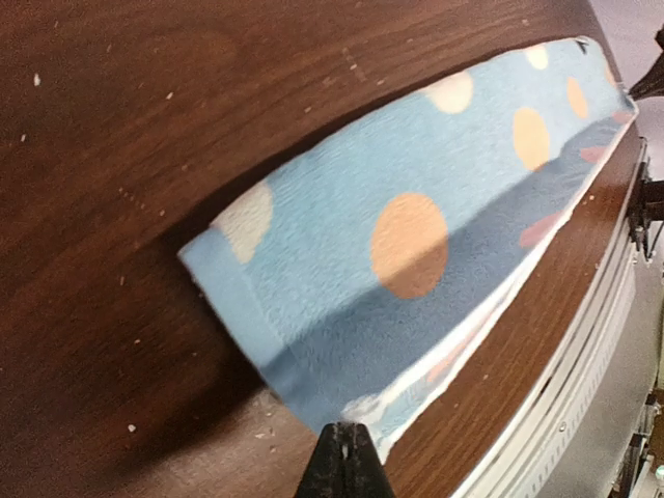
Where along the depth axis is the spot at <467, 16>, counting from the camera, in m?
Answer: about 0.187m
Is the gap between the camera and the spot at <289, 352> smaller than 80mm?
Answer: no
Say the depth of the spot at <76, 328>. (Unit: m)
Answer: about 0.089m
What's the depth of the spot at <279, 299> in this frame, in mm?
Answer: about 124mm
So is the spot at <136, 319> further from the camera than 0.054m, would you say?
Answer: yes
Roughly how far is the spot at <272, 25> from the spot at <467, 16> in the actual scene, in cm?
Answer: about 14.9cm
